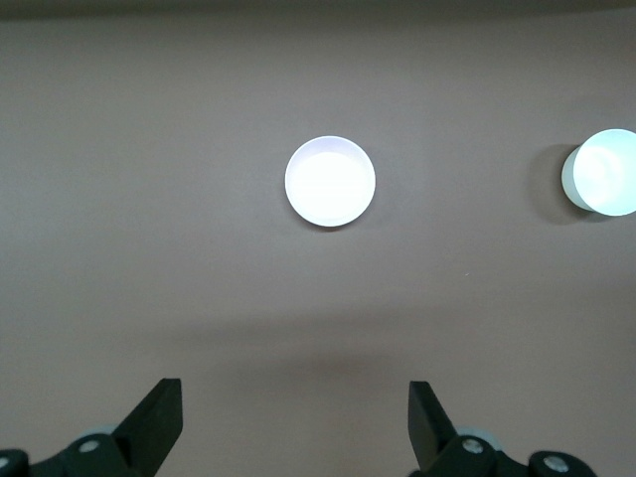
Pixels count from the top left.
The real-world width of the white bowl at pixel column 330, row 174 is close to 5in.
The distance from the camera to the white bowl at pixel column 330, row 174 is 21in.
